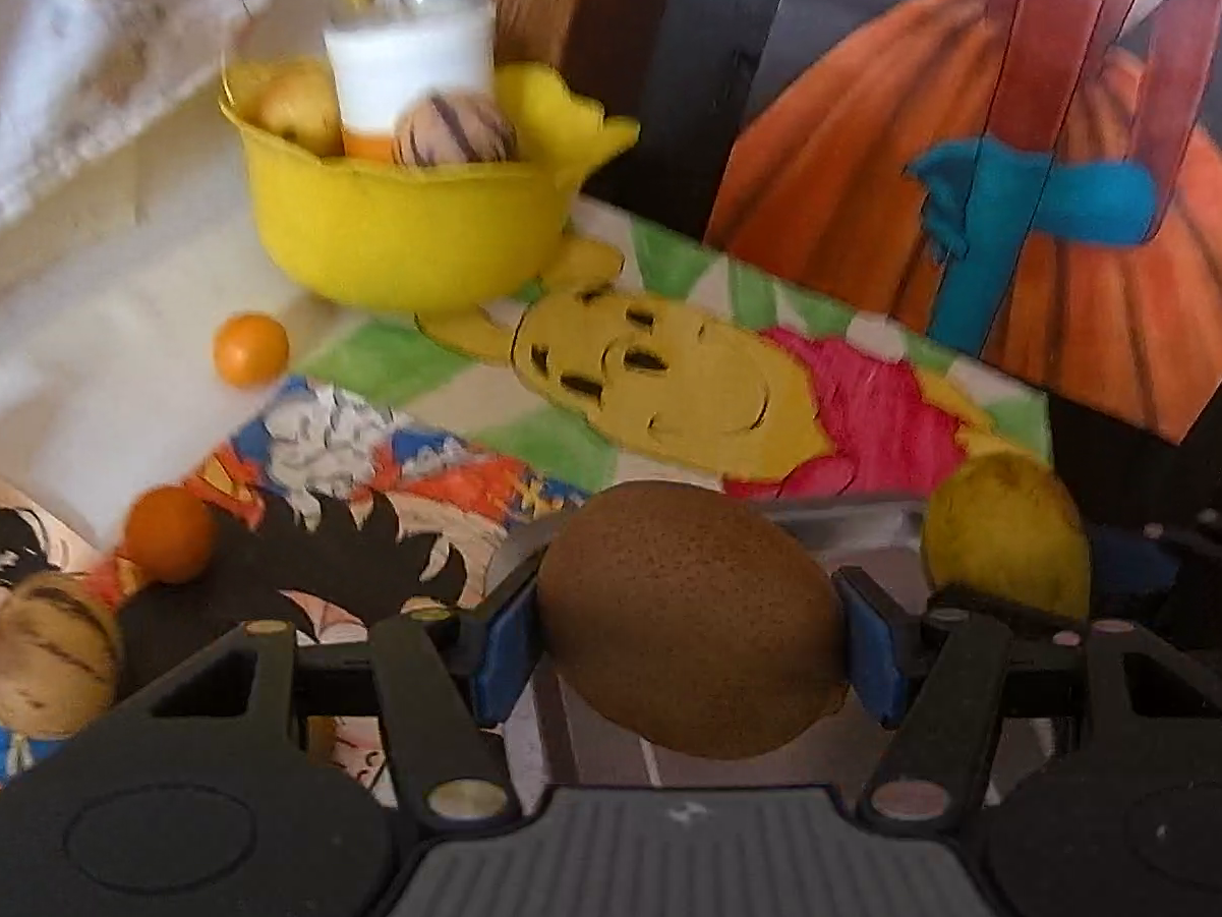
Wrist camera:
the brown kiwi @ <691, 622> width, estimated:
2.3 in
further back: the brown kiwi @ <691, 622> or the yellow bowl @ <368, 235>:
the yellow bowl
